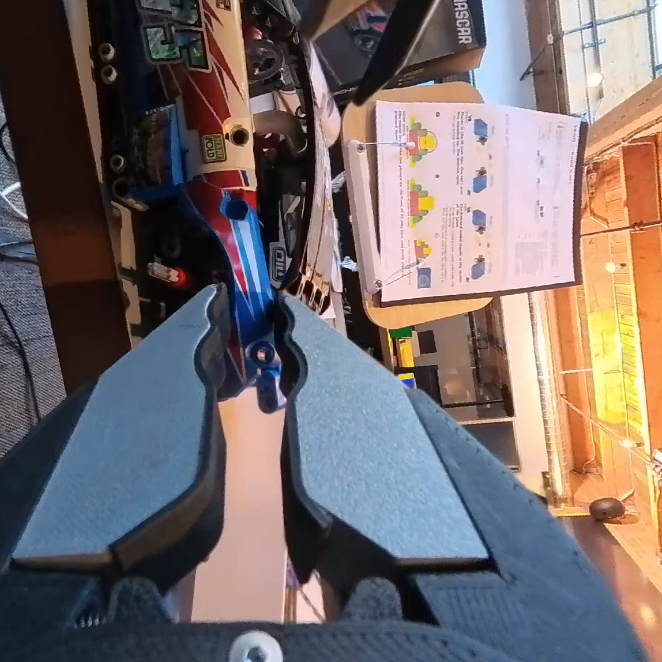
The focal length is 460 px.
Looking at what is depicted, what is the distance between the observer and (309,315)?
0.398 ft

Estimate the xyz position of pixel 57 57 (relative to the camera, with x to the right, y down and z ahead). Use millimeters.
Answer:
(-92, -91, 143)

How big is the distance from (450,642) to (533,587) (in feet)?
0.057

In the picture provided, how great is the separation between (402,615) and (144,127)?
161 millimetres

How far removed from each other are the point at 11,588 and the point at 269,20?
0.655 ft

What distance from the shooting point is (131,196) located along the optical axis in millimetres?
154

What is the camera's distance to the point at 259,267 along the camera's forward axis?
0.467 ft

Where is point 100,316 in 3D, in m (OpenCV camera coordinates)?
(-0.083, -0.005, 0.153)

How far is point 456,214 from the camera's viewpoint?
75.9 cm

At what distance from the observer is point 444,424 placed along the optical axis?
0.298 feet

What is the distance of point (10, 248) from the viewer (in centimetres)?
90.1

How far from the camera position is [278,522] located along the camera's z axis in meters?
0.303

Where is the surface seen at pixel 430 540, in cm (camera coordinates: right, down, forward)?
(1.3, 3.0, 6.9)

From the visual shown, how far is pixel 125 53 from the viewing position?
0.523ft

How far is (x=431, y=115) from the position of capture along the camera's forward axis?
0.719m
